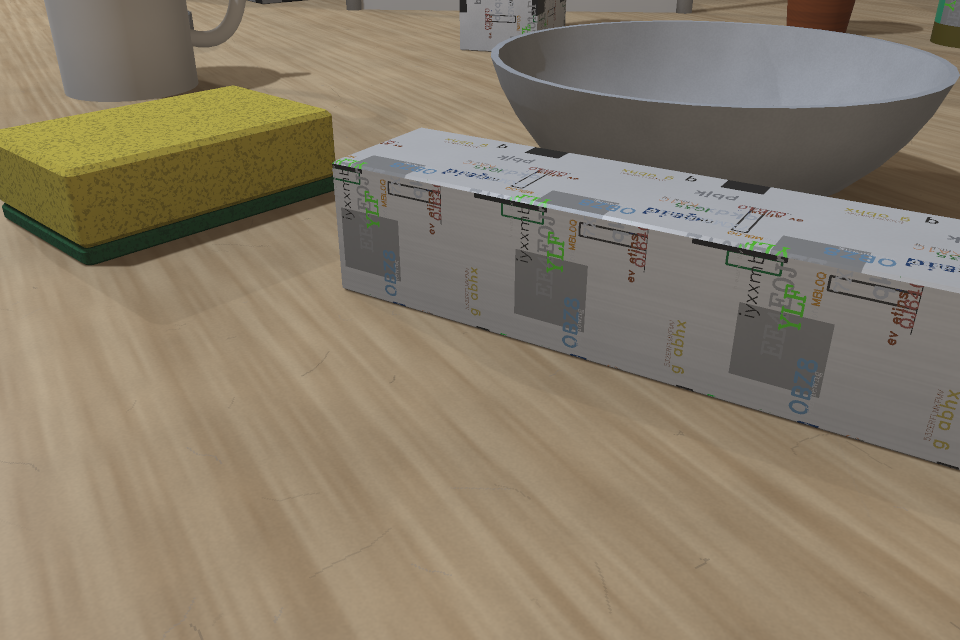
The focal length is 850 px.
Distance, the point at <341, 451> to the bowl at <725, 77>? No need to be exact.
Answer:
Estimated: 294 millimetres.
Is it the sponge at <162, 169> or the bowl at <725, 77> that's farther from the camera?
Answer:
It would be the bowl.
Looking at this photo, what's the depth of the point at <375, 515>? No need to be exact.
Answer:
Approximately 176 millimetres.
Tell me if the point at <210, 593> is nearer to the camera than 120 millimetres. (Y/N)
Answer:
N.
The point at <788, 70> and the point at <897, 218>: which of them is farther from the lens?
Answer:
The point at <788, 70> sits farther back.
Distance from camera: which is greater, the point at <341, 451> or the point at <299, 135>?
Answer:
I'd go with the point at <299, 135>.
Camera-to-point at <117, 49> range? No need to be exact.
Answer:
About 483 millimetres.
